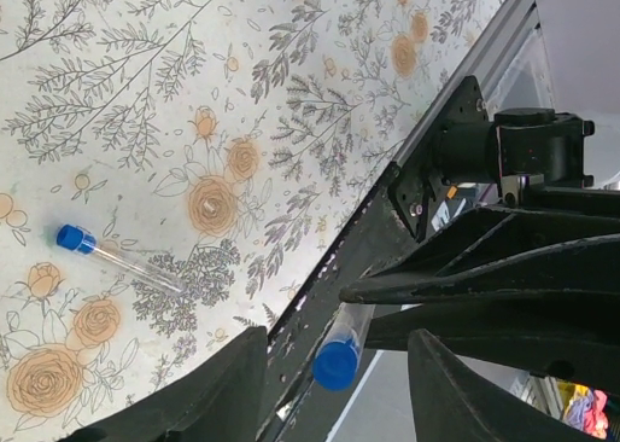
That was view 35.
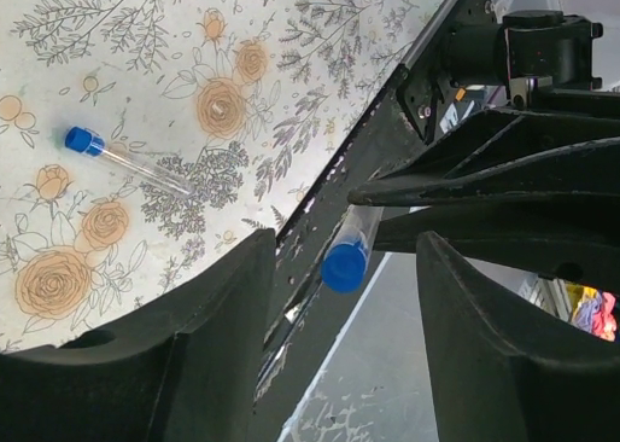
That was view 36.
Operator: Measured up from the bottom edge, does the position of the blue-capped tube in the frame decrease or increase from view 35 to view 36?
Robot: Increase
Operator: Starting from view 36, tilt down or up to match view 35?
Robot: Up
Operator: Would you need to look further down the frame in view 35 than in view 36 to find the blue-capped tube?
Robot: Yes
